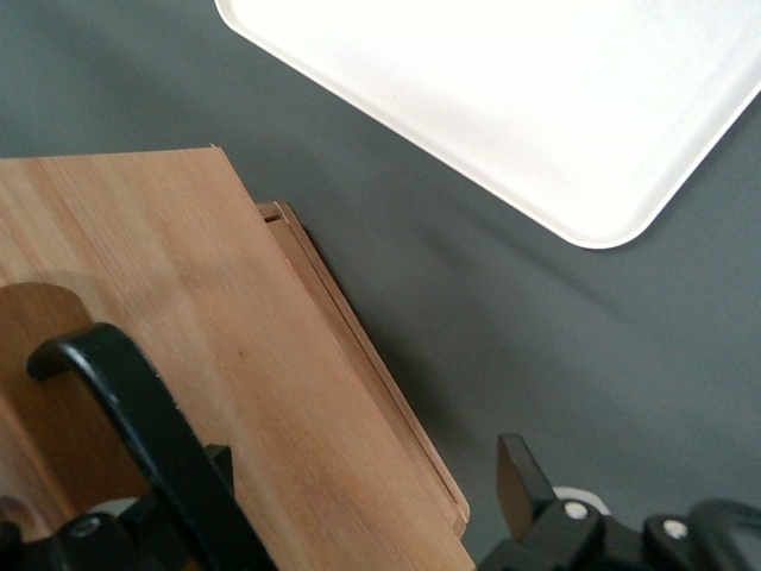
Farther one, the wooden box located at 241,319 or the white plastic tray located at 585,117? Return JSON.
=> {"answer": "white plastic tray"}
